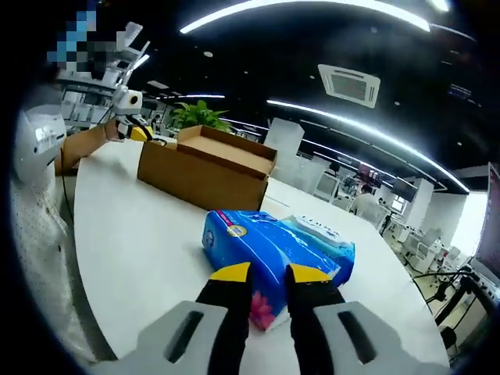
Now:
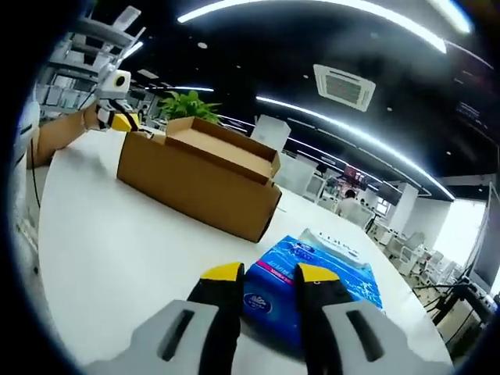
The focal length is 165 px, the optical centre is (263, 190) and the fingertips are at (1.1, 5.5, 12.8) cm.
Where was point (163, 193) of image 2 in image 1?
[176, 188]
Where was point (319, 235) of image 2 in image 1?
[301, 218]
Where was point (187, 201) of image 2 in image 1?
[196, 193]
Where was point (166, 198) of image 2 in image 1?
[179, 193]
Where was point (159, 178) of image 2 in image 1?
[173, 176]
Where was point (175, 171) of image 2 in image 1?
[184, 170]
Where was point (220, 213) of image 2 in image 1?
[221, 202]
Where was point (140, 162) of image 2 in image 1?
[156, 165]
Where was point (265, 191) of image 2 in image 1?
[258, 183]
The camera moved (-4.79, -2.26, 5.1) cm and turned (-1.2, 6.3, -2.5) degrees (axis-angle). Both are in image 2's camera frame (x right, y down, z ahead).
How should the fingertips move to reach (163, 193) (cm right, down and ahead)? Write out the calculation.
In image 1: (176, 188)
Lens distortion: too large to triangulate
Estimated depth ≈ 22.8 cm
Right of the camera ≈ -15.9 cm
Down from the camera ≈ 0.4 cm
Offset = (right, down, depth) - fingertips = (-15.9, 0.4, 22.8) - (1.1, 5.5, 12.8) = (-17.0, -5.1, 10.0) cm
Would closing now pinch that exact spot? no
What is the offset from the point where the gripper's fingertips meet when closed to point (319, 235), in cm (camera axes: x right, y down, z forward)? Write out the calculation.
In image 1: (301, 218)
Lens distortion: small
With the camera's turn undone = (301, 218) rotated by (1.2, -6.3, 2.5) degrees = (281, 215)
Parallax in x = 281 - 319 = -38 px
Pixels from centre = 281 - 263 = 18 px
Depth = (focal length × move right - pixels from centre × move ahead) / parallax = (165 × (-4.79) - 18 × 5.1) / (-38) = (-790.35 - 91.8) / (-38) = -882.15 / (-38) = 23.2 cm
Right of the camera ≈ 8.4 cm
Down from the camera ≈ 6.8 cm
Offset = (right, down, depth) - fingertips = (8.4, 6.8, 23.2) - (1.1, 5.5, 12.8) = (7.3, 1.3, 10.4) cm
Would closing now pinch that exact spot? no
